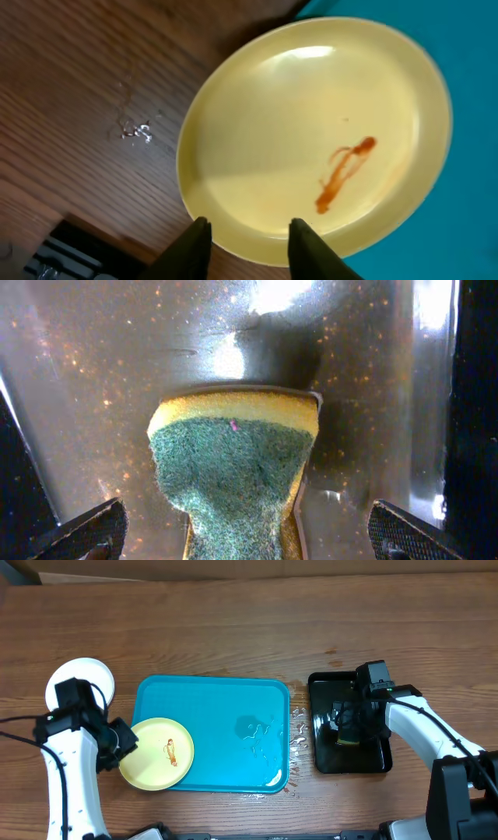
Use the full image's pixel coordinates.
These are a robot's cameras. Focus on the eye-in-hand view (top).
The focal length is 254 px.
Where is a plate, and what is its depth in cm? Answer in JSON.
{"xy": [319, 133], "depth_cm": 18.5}
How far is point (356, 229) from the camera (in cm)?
21.0
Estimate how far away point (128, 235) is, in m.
0.230
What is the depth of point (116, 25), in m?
0.166
